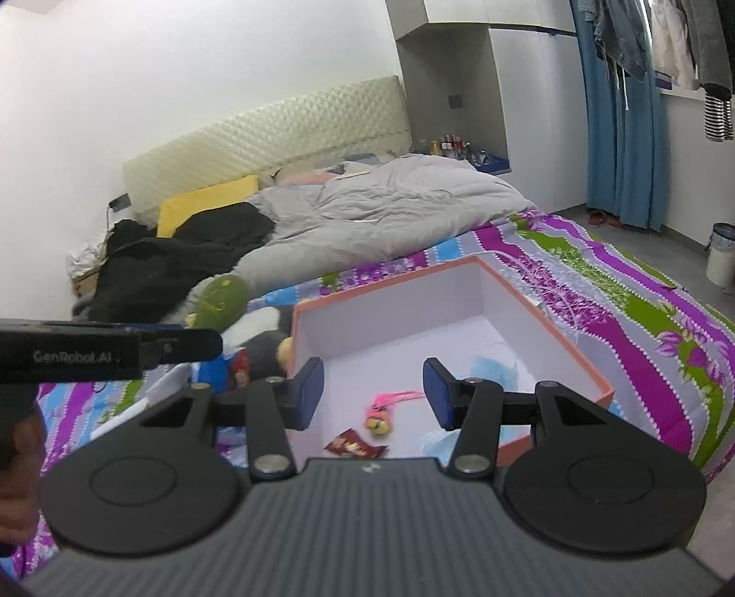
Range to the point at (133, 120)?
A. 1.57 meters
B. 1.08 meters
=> A. 1.57 meters
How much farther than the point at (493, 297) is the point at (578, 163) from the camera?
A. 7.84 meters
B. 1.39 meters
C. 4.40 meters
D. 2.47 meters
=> B. 1.39 meters
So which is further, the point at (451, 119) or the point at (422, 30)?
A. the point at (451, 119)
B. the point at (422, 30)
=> A. the point at (451, 119)
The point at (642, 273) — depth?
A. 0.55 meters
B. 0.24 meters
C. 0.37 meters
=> A. 0.55 meters
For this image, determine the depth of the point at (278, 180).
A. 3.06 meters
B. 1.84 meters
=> B. 1.84 meters
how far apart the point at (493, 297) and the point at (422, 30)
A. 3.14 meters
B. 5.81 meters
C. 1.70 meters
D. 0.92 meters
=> C. 1.70 meters
